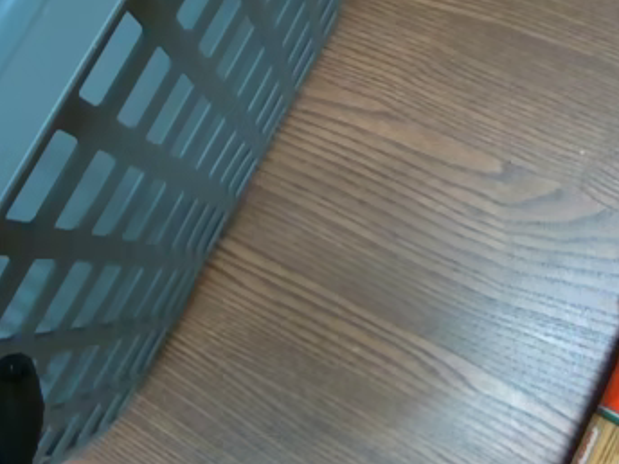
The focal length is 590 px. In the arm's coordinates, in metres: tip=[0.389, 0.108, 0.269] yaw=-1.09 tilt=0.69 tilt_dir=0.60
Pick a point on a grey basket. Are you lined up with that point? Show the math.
Grey basket: at (44, 38)
Going straight down, the gripper lands at: (381, 336)
Gap right in the picture ≈ -0.072 m
Gap up in the picture ≈ 0.075 m
Picture right, in the arm's axes = (cos(yaw), sin(yaw)) = (cos(-1.09), sin(-1.09)) = (0.462, -0.887)
Picture up, in the arm's axes = (-sin(yaw), cos(yaw)) = (0.887, 0.462)
Move = gap right × picture right + gap up × picture up = -0.072 × (0.462, -0.887) + 0.075 × (0.887, 0.462) = (0.033, 0.099) m
Target = tip + move = (0.389, 0.108) + (0.033, 0.099) = (0.422, 0.207) m
Length of the move = √(0.033² + 0.099²) = 0.104 m
Lined up (within 0.02 m)? 0.104 ≥ 0.02, so no
